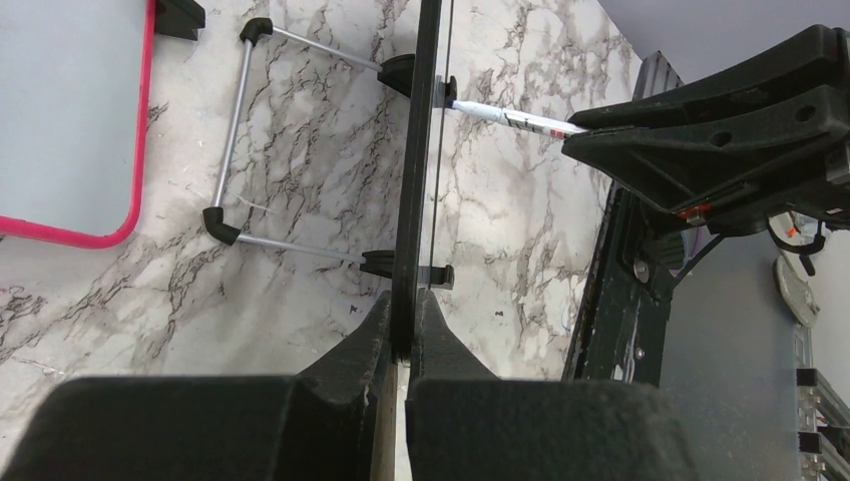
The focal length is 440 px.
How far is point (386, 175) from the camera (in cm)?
33.5
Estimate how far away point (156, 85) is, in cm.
25.3
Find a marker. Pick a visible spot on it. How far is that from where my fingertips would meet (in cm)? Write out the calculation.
Where the fingertips would meet: pixel (407, 300), depth ≈ 14.9 cm
Marker: pixel (544, 125), depth ≈ 25.7 cm
Ahead = object depth - fingertip depth = 25.7 - 14.9 = 10.8 cm
Right of the fingertips ≈ 7.6 cm
Down from the fingertips ≈ -9.0 cm
Straight-line distance = √(ahead² + right² + down²) = √(10.8² + 7.6² + (-9.0)²) = 16.0 cm
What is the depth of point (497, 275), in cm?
38.1
